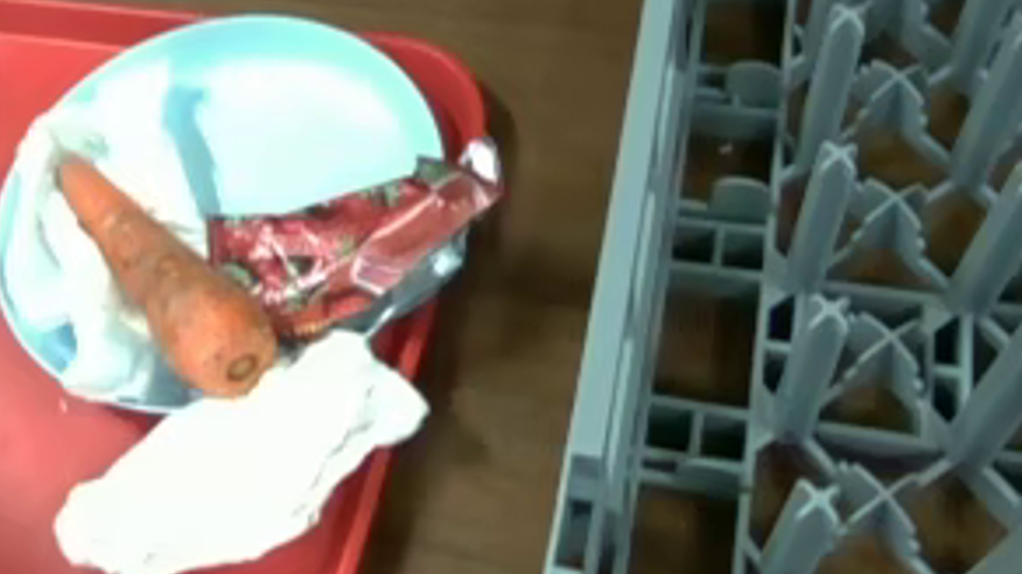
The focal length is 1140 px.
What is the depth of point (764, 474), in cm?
36.2
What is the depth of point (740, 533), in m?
0.347
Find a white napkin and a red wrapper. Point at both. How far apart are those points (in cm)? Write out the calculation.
White napkin: at (211, 495), depth ~ 37.5 cm
Red wrapper: at (351, 257), depth ~ 39.7 cm
Offset in the image plane ~ 9.1 cm
Depth offset = 39.7 - 37.5 = 2.2 cm
Distance = sqrt(offset in the image plane**2 + depth offset**2) = sqrt(9.1**2 + 2.2**2) = 9.4 cm
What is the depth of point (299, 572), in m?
0.381
